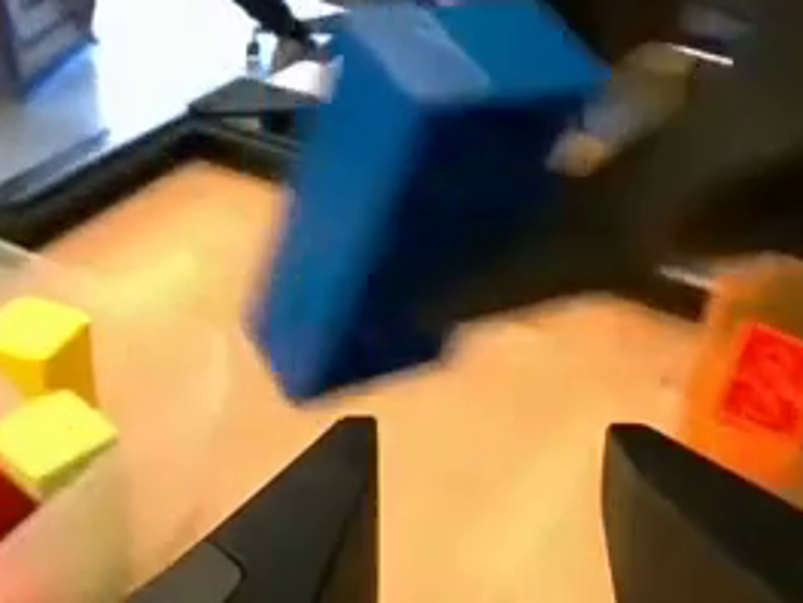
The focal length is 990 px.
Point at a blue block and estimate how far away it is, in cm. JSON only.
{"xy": [472, 77], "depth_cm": 12.3}
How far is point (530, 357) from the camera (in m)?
0.45
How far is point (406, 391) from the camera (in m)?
0.42
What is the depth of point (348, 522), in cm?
7.9
